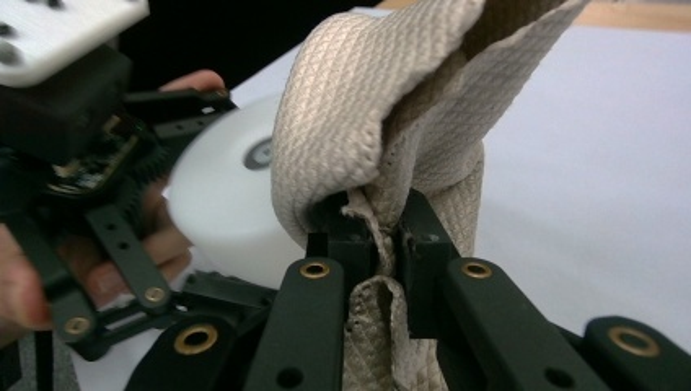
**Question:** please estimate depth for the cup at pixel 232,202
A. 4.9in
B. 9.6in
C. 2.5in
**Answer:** A

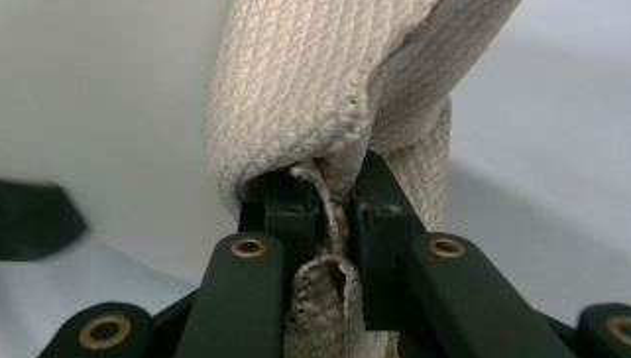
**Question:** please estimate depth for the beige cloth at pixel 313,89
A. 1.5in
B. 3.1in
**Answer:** B

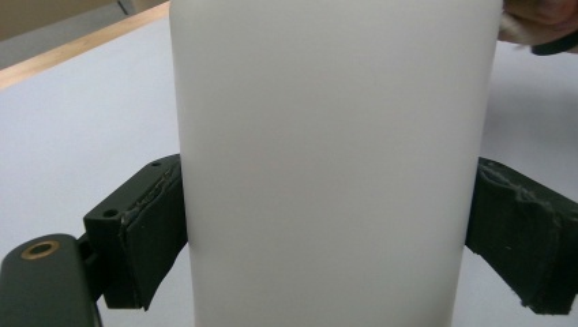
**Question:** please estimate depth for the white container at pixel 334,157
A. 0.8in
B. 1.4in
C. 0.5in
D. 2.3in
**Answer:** D

